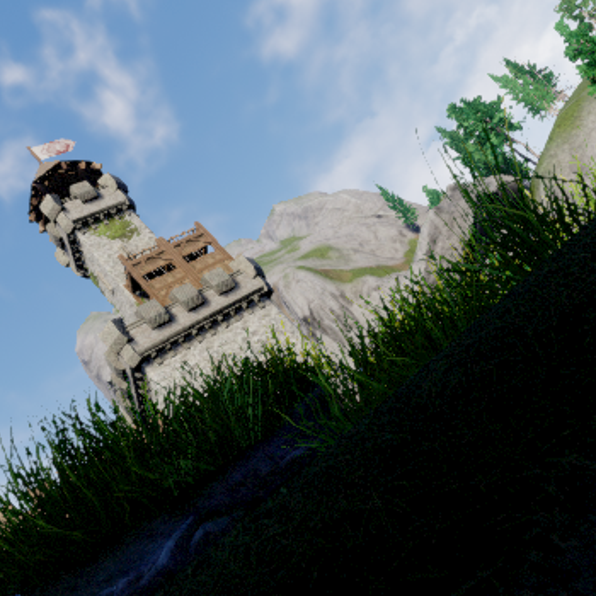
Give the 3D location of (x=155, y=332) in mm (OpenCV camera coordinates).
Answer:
(-8948, 2431, 34044)

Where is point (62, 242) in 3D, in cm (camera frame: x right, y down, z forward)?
(-1949, -412, 4600)

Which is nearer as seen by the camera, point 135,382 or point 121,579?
point 121,579

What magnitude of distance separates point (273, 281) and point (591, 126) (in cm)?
4260

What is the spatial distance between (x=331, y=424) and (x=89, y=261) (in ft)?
146

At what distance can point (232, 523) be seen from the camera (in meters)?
2.79

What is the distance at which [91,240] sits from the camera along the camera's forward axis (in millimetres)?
43270

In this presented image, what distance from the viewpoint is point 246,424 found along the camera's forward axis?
3.41 meters

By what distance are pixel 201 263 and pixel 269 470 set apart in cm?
3700

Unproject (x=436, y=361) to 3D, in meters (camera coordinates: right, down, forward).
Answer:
(0.57, 0.28, 2.26)

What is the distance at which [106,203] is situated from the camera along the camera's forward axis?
149 ft

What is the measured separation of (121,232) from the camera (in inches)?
1745

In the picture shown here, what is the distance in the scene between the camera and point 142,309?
34470mm

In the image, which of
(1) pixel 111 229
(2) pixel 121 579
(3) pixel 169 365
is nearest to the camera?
(2) pixel 121 579

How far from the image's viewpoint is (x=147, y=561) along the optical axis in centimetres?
262

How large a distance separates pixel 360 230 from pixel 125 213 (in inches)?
1644

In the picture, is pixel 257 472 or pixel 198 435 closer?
pixel 257 472

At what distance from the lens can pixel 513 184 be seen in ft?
151

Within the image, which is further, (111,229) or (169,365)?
(111,229)

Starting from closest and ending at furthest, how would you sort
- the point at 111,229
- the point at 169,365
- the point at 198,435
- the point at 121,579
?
the point at 121,579
the point at 198,435
the point at 169,365
the point at 111,229

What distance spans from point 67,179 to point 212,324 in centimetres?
2523

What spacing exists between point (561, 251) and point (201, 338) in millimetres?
33171

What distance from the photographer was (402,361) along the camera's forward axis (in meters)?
3.32
